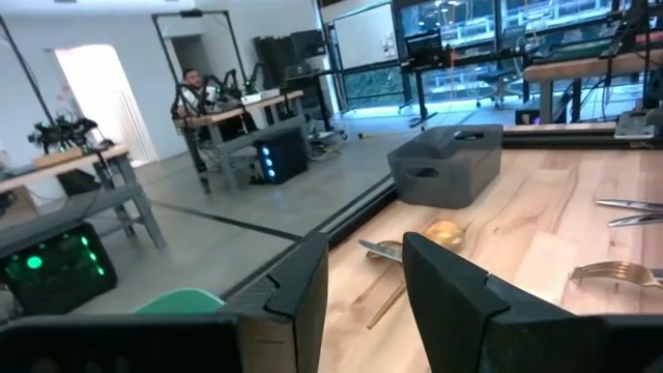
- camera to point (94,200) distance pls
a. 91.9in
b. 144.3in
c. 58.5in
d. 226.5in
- a. 91.9in
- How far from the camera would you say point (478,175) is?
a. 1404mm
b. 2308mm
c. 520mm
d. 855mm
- c. 520mm
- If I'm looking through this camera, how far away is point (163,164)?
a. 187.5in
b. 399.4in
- a. 187.5in
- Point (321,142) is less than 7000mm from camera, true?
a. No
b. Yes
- b. Yes
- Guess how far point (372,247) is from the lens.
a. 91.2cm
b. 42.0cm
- b. 42.0cm
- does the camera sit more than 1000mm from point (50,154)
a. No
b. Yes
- b. Yes
